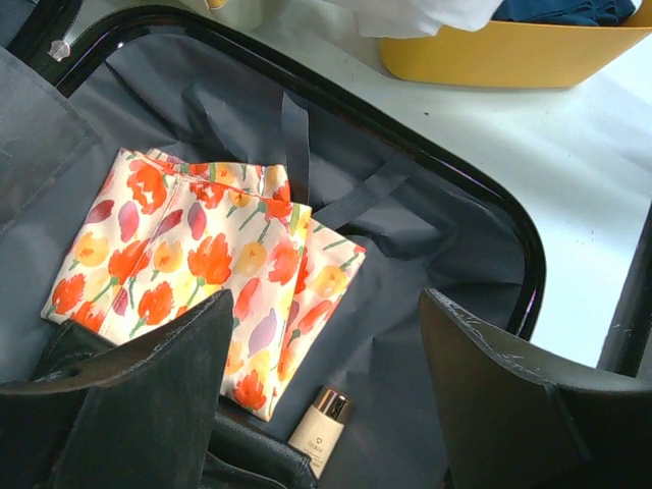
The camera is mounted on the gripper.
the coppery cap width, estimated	0.02 m.
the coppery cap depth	0.35 m.
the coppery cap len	0.03 m.
